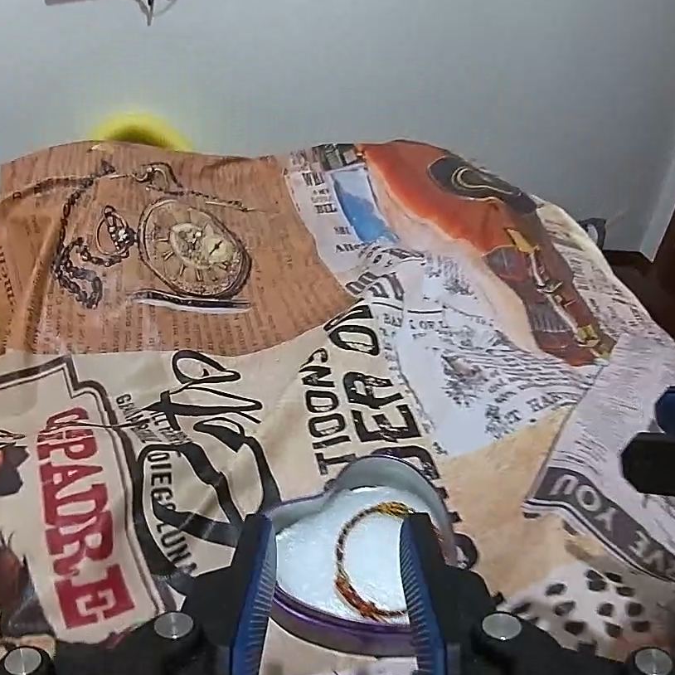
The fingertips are 112mm off the bed.
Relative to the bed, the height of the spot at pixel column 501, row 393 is 19mm.
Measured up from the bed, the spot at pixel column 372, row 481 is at 19mm.
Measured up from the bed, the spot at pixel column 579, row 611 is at 41mm.
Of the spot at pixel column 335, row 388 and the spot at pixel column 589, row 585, the spot at pixel column 589, row 585 is higher.
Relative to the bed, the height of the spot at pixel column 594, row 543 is 40mm.
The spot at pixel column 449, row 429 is 0mm above the bed.
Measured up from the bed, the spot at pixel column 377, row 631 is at 20mm.
